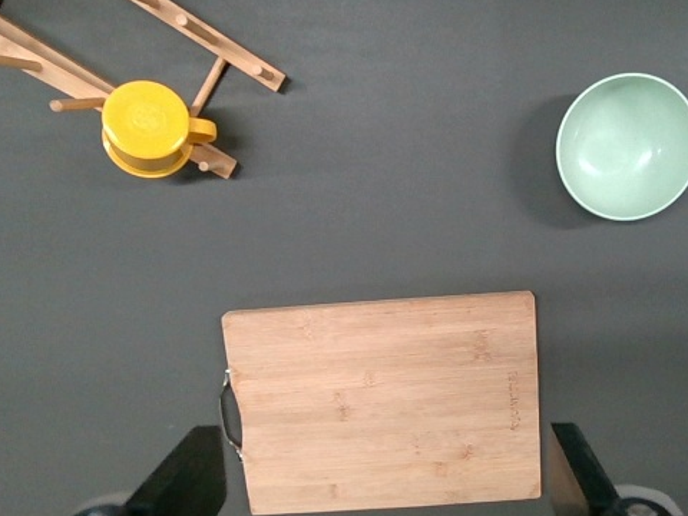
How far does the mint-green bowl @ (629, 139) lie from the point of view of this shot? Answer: 21.7 inches
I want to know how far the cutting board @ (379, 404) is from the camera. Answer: 23.8 inches
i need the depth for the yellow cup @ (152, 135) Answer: 18.1 inches
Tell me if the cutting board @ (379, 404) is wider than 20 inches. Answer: no
